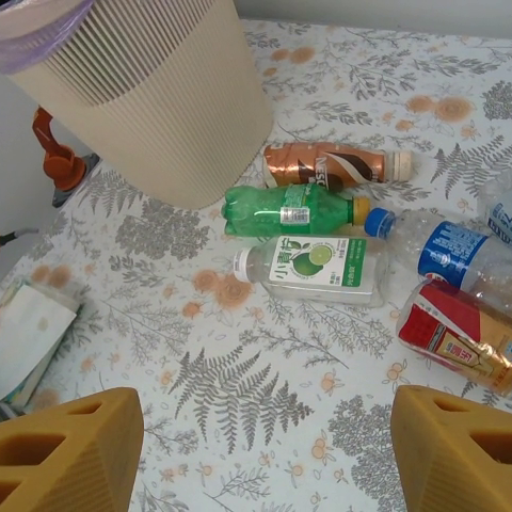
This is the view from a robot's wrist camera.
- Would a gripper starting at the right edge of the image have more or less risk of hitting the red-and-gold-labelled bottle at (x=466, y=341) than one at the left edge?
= more
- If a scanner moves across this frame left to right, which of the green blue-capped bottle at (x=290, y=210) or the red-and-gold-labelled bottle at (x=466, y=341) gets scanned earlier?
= the green blue-capped bottle
